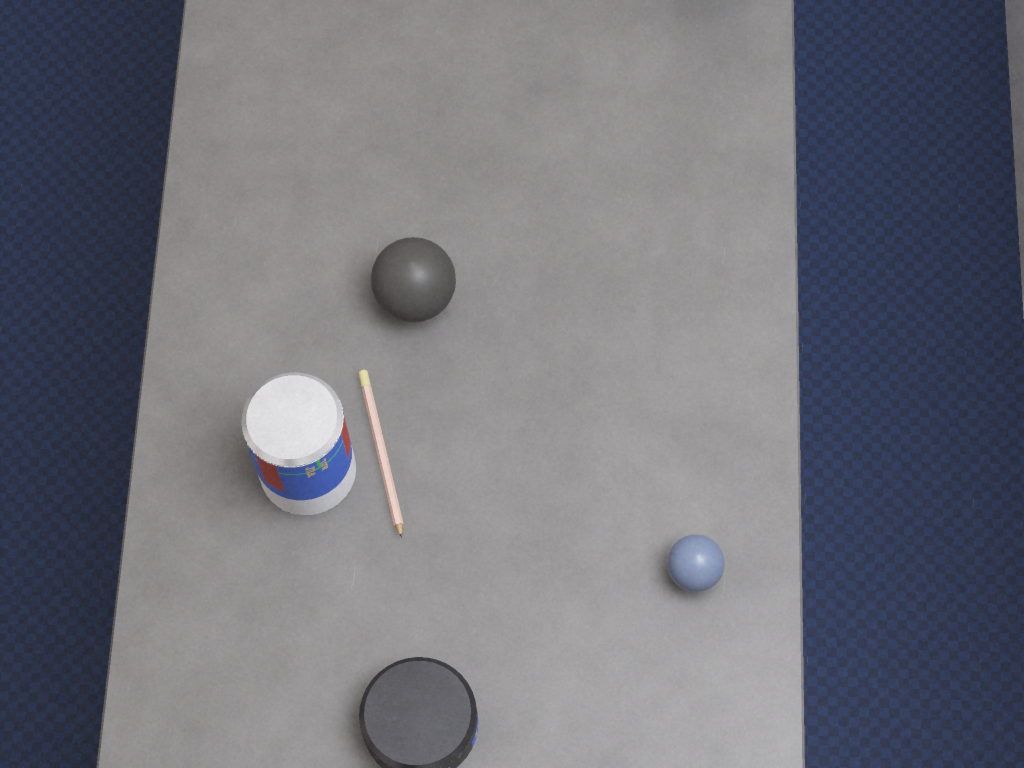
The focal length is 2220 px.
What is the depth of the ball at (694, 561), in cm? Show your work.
Actual size ~ 4.2 cm
Edges: (676, 543), (716, 583)
Size in pixels = sqrt((716 - 676)**2 + (583 - 543)**2) = 57 px
Distance from the camera = focal length * actual size / size in pixels = 2220 * 4.2 / 57 = 163.6 cm
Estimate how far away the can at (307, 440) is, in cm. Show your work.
Actual size ~ 7.1 cm
Edges: (252, 459), (346, 428)
Size in pixels = sqrt((346 - 252)**2 + (459 - 428)**2) = 99 px
Distance from the camera = focal length * actual size / size in pixels = 2220 * 7.1 / 99 = 159.2 cm
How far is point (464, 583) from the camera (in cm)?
167.1
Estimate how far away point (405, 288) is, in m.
1.705
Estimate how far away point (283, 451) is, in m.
1.599
